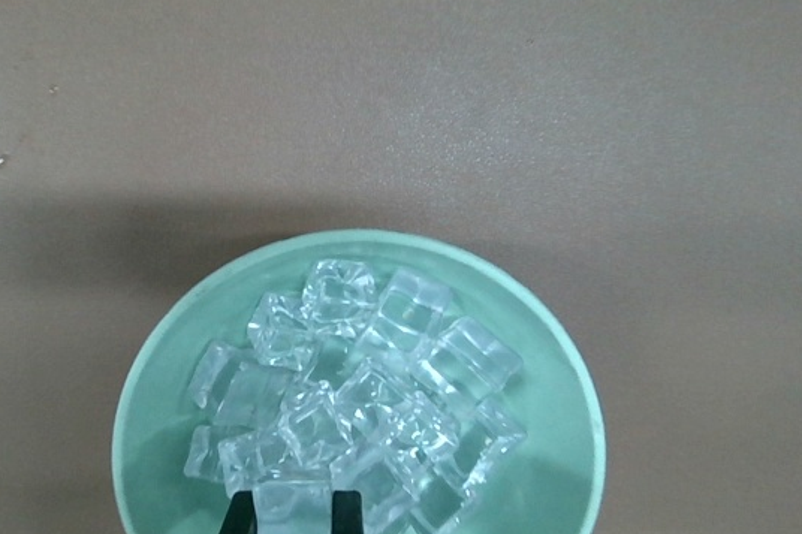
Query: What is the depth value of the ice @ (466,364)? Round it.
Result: 7 inches
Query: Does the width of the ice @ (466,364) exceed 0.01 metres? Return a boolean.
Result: True
